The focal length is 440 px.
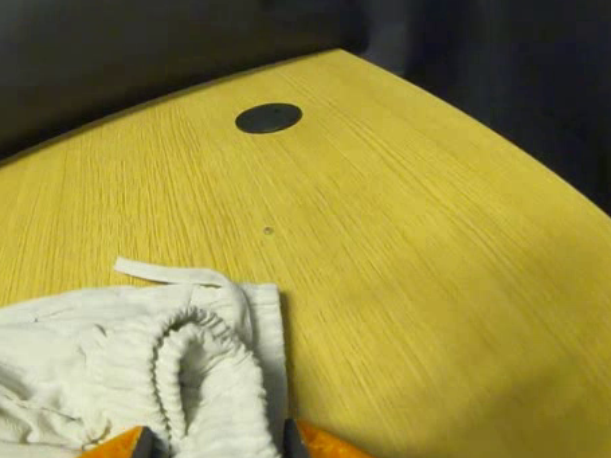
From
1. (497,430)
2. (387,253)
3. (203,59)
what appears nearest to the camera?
(497,430)

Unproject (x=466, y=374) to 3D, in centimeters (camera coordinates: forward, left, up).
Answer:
(15.2, -6.5, -6.1)

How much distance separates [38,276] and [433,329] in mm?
220

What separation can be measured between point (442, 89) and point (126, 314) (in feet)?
1.735

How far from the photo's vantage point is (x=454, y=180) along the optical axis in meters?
0.251

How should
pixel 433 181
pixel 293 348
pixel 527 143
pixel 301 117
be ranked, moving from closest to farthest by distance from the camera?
pixel 293 348
pixel 433 181
pixel 301 117
pixel 527 143

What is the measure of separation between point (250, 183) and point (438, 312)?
0.490ft

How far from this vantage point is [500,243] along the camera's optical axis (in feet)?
0.674

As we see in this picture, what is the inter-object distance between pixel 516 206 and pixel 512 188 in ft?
0.060

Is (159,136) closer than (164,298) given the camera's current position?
No

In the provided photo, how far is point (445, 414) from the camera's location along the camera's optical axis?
13.9 centimetres

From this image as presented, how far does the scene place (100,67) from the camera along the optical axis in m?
0.377

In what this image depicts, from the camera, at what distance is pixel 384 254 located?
0.683 feet

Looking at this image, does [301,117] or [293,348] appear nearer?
[293,348]

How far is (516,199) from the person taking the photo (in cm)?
23.2

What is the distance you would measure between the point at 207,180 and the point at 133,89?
0.220 m

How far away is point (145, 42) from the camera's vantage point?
38.0 cm

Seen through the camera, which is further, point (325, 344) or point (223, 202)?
point (223, 202)

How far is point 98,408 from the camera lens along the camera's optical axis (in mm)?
131

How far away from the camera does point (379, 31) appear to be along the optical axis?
482 millimetres

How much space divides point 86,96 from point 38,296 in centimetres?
28.8

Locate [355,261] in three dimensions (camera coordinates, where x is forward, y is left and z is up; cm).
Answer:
(20.6, -2.4, -1.7)

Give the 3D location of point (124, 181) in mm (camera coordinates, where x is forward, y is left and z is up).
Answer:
(295, 132, 41)
